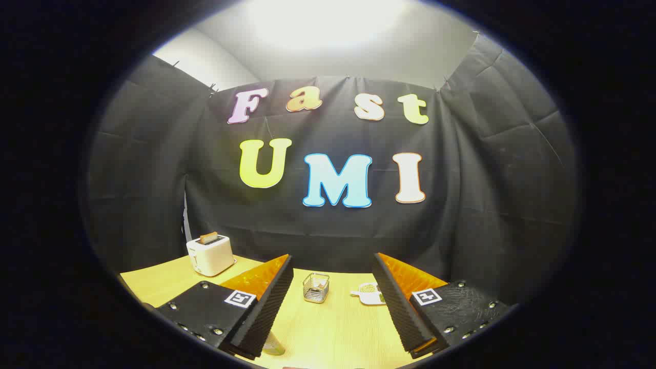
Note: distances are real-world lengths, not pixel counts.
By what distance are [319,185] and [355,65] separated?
103.1cm

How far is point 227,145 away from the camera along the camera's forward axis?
2.895 ft

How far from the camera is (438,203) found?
2.494 ft

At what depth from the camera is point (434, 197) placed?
0.767 metres

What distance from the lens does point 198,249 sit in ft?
1.521

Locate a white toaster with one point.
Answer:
(210, 254)

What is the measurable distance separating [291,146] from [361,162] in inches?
14.93

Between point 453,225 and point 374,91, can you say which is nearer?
point 453,225

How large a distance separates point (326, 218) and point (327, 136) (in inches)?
19.01

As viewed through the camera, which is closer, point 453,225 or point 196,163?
point 453,225

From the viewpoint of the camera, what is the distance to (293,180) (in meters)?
0.836

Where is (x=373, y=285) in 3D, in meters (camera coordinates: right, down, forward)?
(0.164, 0.427, 0.550)

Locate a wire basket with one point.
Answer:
[315,287]

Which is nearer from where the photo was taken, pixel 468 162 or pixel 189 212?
pixel 468 162

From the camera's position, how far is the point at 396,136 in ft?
2.676

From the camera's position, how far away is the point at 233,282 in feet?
0.278

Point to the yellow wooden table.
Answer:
(328, 333)

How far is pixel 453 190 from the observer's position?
0.717m

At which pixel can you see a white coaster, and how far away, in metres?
(368,294), 0.489 metres

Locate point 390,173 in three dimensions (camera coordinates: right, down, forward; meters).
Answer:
(0.293, -0.102, 0.804)

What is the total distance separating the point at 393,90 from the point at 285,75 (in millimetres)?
769
